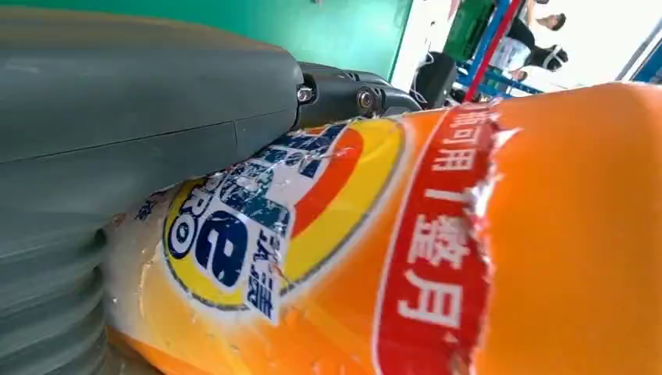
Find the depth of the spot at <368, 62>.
Looks like 0.658 metres.
